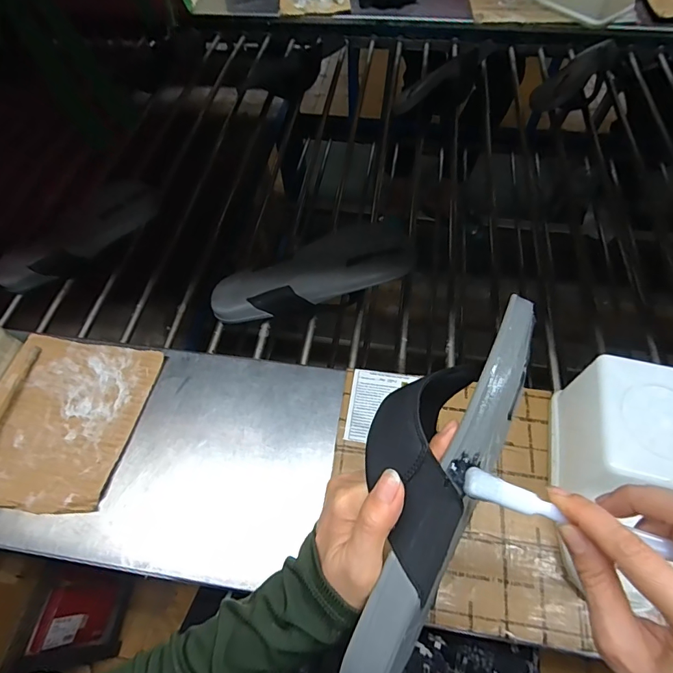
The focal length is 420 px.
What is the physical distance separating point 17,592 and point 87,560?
456mm

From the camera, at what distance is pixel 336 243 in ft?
1.751

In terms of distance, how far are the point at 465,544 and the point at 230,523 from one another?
0.736ft

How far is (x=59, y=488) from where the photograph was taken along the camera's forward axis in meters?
0.426

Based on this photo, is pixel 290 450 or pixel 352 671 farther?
pixel 290 450

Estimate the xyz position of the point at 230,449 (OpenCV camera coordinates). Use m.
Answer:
(-0.114, 0.122, 0.448)

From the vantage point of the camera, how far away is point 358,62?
3.536 feet

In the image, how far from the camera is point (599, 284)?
3.215ft

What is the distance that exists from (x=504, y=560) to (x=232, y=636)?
0.804 feet

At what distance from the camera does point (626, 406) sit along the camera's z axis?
344 millimetres

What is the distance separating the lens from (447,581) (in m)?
0.373

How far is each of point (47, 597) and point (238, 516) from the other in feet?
2.151

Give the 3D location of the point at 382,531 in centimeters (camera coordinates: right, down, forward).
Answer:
(2.4, 10.4, 22.3)

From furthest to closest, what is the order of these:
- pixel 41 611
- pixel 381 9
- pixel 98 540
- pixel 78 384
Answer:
pixel 381 9, pixel 41 611, pixel 78 384, pixel 98 540

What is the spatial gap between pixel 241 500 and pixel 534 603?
0.281 meters

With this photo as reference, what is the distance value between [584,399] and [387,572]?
0.264m

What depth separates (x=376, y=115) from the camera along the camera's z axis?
1.127 meters

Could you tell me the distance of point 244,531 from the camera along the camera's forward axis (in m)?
0.404

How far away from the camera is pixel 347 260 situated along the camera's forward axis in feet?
1.724

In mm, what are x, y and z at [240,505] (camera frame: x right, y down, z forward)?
(-96, 169, 417)

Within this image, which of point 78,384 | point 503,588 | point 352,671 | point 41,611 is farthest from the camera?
point 41,611

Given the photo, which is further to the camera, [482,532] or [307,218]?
[307,218]

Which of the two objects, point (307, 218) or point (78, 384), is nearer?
point (78, 384)
